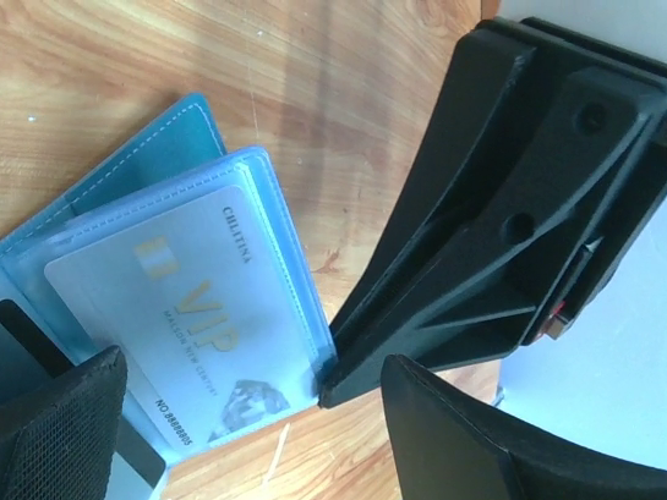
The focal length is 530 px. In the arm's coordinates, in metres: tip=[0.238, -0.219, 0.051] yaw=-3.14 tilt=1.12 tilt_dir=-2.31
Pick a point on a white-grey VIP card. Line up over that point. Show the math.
White-grey VIP card: pixel (175, 292)
Going straight down, the gripper lands at: (222, 357)
Offset right in the picture: about -0.015 m
Offset up in the picture: about 0.020 m
Picture right, in the arm's axes = (cos(yaw), sin(yaw)) = (cos(-3.14), sin(-3.14)) = (-1.000, -0.002)
Picture up, in the arm's axes = (-sin(yaw), cos(yaw)) = (0.002, -1.000)
Move = offset right * picture right + offset up * picture up = -0.015 * (-1.000, -0.002) + 0.020 * (0.002, -1.000) = (0.015, -0.020) m
Goal = tip + move = (0.238, -0.219) + (0.015, -0.020) = (0.253, -0.239) m
Length of the move = sqrt(0.015^2 + (-0.020)^2) = 0.025 m
Lined up already (within 0.02 m)? 0.025 >= 0.02, so no
